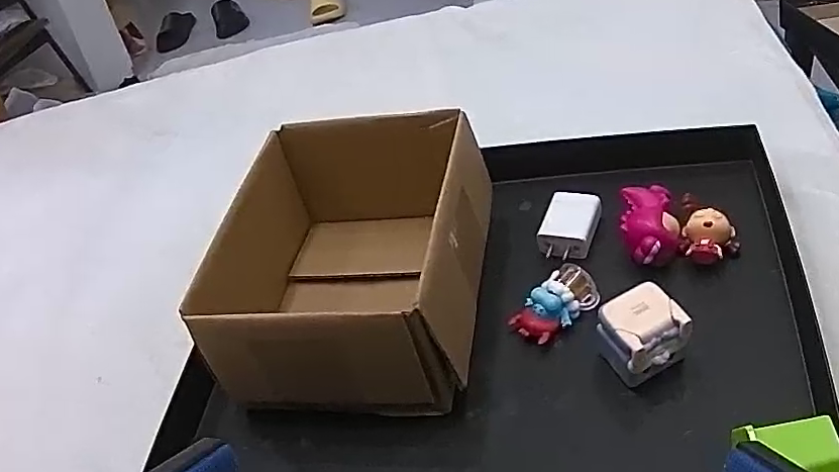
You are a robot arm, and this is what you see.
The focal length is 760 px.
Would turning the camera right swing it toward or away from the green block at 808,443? toward
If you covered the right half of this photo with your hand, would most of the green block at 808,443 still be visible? no
